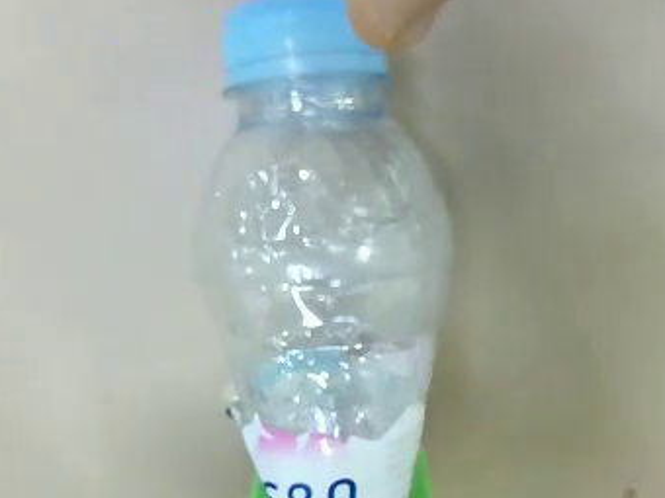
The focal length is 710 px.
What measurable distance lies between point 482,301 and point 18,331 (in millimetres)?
120

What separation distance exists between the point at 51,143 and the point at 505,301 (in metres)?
0.12

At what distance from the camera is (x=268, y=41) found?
0.410ft

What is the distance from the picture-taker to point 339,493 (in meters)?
0.11

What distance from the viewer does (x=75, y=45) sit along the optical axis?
16.8 cm

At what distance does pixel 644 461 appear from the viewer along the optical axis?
0.17m

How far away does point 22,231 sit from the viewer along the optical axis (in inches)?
6.85

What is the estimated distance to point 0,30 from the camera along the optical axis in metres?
0.17

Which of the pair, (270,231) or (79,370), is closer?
(270,231)

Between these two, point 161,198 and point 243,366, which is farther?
point 161,198

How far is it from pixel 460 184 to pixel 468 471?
73 mm

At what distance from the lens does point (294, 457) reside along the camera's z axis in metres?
0.11

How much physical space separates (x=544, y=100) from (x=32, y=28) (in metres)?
0.13

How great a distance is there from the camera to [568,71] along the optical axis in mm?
163

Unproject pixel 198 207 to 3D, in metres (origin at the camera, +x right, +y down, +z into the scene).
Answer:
(-0.032, -0.010, 0.171)

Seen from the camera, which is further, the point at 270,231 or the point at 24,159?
the point at 24,159

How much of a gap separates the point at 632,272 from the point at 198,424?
4.58 inches

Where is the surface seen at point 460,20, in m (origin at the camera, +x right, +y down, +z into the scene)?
(0.030, -0.054, 0.163)

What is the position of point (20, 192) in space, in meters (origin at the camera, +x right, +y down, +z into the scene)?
(-0.080, -0.016, 0.173)

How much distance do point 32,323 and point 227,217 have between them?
0.287 feet

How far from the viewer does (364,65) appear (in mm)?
125
